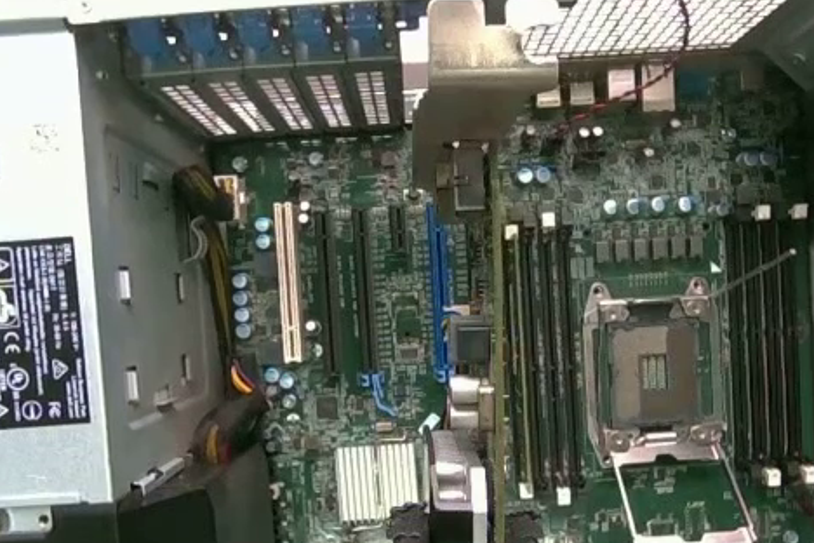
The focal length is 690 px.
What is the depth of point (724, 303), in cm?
37.9
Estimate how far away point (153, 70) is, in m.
0.268
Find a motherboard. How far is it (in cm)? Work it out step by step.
Location: (653, 235)
Endpoints: (256, 361), (807, 342)
Apparent size = sqrt((807 - 256)**2 + (361 - 342)**2) = 551 px
True size ~ 30.6 cm
Distance from the camera = focal length * true size / apparent size = 690 * 30.6 / 551 = 38.3 cm
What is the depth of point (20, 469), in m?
0.235
